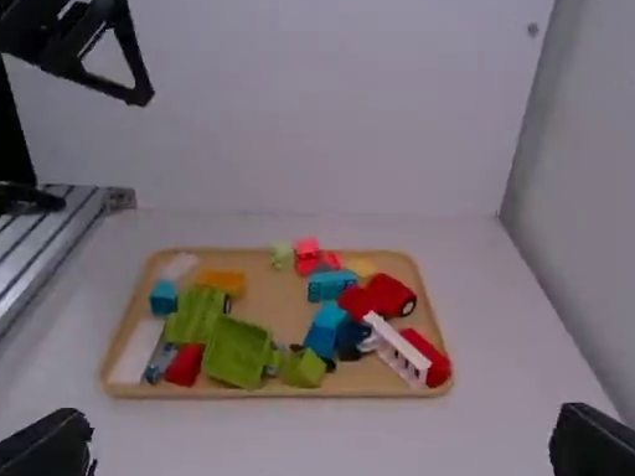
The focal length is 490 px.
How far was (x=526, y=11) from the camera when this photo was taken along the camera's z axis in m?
0.690

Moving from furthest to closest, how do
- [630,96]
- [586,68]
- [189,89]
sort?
[189,89] → [586,68] → [630,96]

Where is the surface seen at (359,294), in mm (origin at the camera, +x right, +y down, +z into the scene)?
(51, 70, 603)

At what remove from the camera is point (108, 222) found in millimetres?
793

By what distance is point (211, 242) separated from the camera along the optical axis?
75.2cm

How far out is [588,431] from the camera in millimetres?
81

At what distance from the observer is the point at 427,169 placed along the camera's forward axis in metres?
0.809

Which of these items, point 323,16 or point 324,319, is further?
point 323,16

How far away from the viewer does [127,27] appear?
1.019 ft

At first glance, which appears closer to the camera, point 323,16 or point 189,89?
point 323,16

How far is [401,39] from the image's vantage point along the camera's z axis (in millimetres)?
706

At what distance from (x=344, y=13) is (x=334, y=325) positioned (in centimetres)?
43.6

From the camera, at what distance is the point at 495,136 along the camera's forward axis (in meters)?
0.782

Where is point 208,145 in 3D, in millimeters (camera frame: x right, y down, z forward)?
(-174, -147, 785)

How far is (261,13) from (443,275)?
0.452 metres

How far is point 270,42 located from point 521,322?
518 mm

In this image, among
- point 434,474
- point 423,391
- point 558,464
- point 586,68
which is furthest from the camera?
point 586,68

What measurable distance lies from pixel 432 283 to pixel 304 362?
263 mm

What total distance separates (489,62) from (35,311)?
71.0 centimetres

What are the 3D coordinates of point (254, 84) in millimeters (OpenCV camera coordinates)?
(-94, -229, 738)

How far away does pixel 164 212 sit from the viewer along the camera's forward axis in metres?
0.828

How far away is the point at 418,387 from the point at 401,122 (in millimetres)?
428
